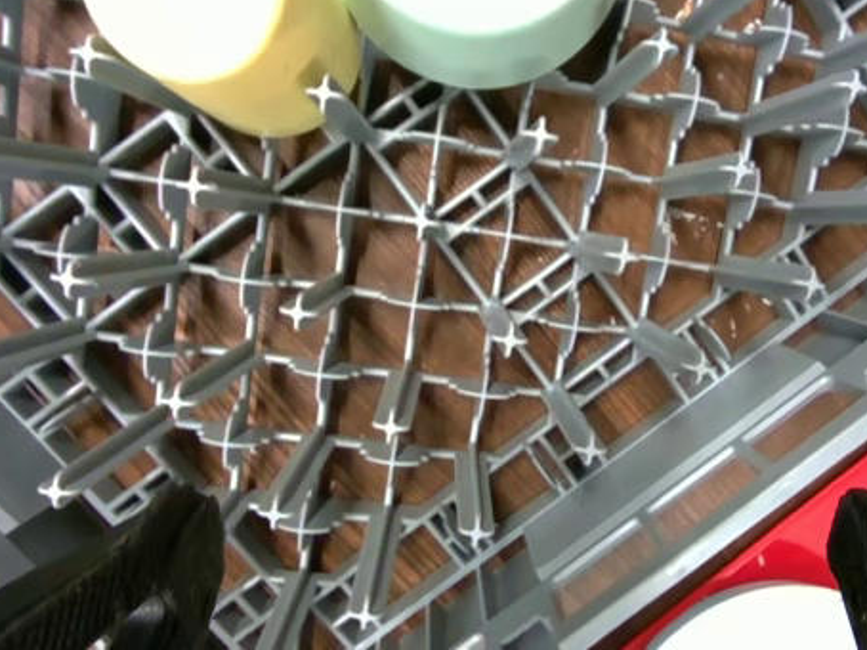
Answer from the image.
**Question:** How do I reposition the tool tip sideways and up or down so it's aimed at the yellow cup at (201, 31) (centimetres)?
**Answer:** 9.3 left and 6.6 up

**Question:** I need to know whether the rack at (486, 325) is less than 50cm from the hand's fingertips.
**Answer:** yes

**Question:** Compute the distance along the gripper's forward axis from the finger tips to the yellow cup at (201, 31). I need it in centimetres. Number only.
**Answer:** 12.3

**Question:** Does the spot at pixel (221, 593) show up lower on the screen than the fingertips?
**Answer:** yes

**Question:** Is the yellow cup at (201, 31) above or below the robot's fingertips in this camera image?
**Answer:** above

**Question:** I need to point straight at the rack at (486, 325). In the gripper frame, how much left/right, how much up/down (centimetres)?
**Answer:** 1.8 left and 5.8 down

